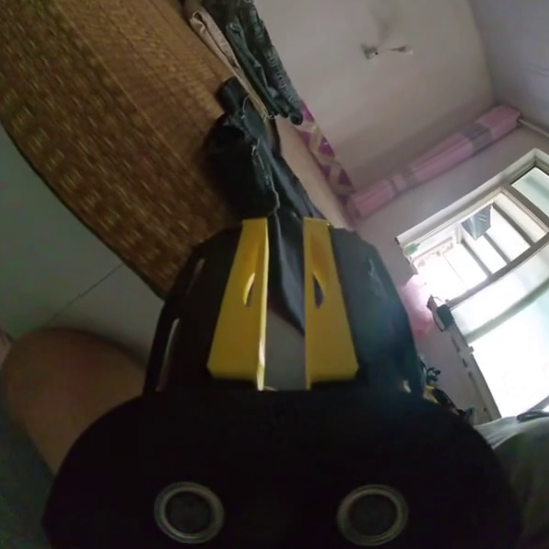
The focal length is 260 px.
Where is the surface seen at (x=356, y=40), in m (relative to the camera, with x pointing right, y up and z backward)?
(0.806, 2.291, -1.823)

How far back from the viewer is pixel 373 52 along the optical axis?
6.251 feet

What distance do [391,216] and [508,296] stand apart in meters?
1.595

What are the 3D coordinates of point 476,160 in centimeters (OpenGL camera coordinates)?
(244.1, 124.7, -233.1)

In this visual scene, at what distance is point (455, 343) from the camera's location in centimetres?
192.6

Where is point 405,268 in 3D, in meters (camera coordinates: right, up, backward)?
(1.358, 0.021, -2.521)

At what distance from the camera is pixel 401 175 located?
277.8 centimetres

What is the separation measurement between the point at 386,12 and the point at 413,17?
1.086 ft

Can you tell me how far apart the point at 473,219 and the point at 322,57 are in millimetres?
2628

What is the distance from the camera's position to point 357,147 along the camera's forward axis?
278.8 cm

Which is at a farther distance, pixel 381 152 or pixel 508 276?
pixel 381 152

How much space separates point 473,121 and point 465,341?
2802 mm

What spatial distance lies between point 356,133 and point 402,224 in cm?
120.3

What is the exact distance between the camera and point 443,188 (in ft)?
8.311

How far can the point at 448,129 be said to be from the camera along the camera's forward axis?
2.559 meters

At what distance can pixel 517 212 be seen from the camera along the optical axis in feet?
6.771

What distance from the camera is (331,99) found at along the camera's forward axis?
2.339 meters

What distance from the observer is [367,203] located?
2.948 m

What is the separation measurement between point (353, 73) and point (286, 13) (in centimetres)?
94.4

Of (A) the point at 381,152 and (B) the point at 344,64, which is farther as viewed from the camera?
(A) the point at 381,152

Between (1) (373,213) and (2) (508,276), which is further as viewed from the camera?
(1) (373,213)
